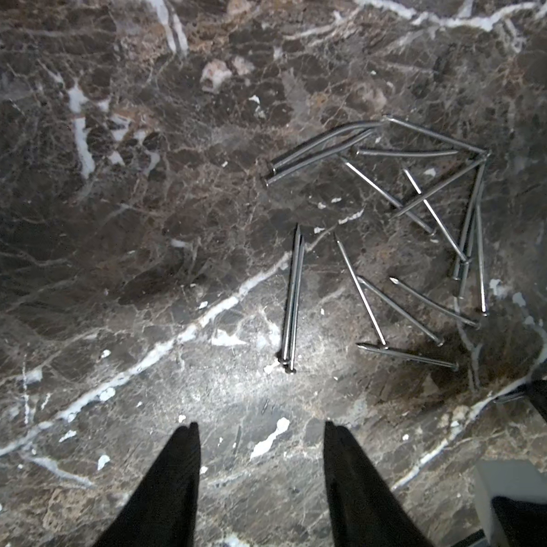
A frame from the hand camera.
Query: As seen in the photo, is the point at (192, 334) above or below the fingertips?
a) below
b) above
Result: b
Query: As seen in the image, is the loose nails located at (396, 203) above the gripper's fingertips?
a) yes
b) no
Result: a
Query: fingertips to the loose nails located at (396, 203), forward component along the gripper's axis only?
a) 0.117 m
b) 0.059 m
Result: a
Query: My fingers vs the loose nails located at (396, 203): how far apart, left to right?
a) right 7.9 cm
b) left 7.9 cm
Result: a
